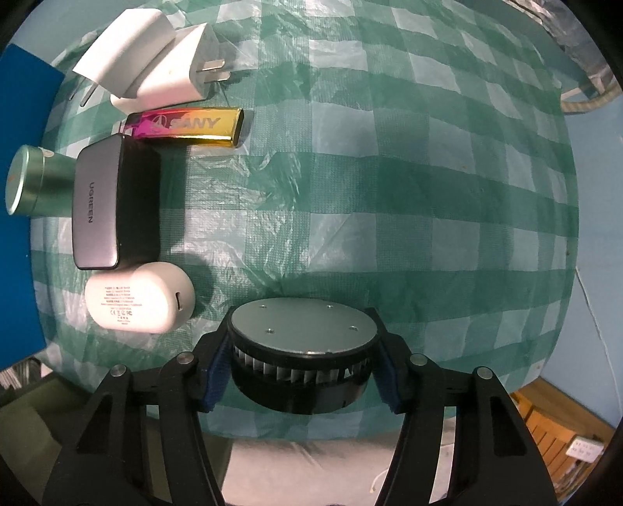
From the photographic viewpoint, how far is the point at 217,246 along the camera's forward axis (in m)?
0.12

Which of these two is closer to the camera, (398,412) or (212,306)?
(398,412)

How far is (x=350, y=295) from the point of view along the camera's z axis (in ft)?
0.42

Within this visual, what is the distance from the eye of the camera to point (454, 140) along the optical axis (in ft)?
0.39

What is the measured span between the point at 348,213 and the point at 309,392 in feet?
0.29

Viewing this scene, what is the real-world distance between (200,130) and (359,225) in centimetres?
9.9

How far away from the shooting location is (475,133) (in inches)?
4.67

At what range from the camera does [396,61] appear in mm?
114

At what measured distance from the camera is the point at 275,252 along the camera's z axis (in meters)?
0.12

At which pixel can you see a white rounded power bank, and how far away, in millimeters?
(138, 298), 94 millimeters

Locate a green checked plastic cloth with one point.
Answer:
[389,195]

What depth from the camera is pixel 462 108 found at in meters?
0.12

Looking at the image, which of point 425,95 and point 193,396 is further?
point 425,95

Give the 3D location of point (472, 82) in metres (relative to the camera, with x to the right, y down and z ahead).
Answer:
(0.133, -0.132, 0.115)

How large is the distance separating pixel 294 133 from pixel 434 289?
12.1 centimetres

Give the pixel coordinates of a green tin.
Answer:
(33, 181)

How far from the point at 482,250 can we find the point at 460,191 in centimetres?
4.2

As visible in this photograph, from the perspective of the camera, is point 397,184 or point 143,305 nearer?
point 143,305

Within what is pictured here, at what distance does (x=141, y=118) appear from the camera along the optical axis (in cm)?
10.2

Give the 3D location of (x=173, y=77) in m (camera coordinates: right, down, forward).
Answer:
(-0.067, -0.091, 0.088)
